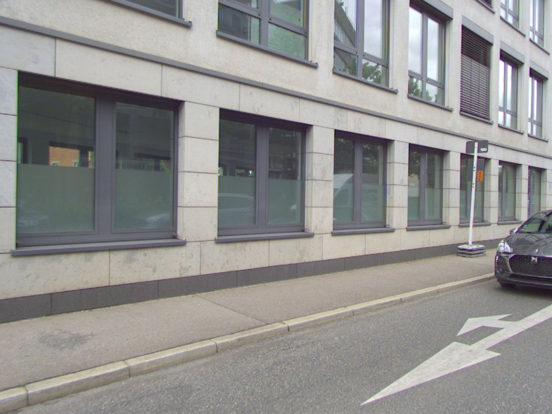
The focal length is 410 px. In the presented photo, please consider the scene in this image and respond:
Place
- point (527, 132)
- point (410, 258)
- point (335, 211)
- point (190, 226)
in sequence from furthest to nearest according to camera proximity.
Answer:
1. point (527, 132)
2. point (410, 258)
3. point (335, 211)
4. point (190, 226)

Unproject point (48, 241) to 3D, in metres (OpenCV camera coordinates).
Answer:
(-2.79, 0.40, 5.10)

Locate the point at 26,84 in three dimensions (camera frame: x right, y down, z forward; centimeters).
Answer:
(-295, -139, 488)

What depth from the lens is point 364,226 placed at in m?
9.12

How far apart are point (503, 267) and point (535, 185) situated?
35.0 ft

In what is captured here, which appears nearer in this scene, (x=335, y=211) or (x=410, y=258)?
(x=335, y=211)

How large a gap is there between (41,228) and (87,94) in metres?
1.73

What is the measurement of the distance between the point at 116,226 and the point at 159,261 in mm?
745

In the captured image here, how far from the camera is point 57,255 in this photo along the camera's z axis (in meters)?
4.99

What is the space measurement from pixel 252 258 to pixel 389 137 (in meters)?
4.69

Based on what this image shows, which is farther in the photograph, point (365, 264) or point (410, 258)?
point (410, 258)

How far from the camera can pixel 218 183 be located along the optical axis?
668cm

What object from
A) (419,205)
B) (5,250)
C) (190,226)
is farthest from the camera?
(419,205)

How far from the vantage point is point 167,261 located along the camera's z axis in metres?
5.92

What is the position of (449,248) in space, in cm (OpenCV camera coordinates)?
(475, 110, 1131)

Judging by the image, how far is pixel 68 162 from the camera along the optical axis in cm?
524

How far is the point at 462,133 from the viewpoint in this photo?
11574 millimetres

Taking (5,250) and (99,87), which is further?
(99,87)

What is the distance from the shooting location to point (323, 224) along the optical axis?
26.3ft

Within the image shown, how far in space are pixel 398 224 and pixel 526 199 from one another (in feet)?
26.7

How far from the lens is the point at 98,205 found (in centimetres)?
548

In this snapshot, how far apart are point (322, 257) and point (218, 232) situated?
2447 millimetres

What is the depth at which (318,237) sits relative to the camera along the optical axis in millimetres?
7925
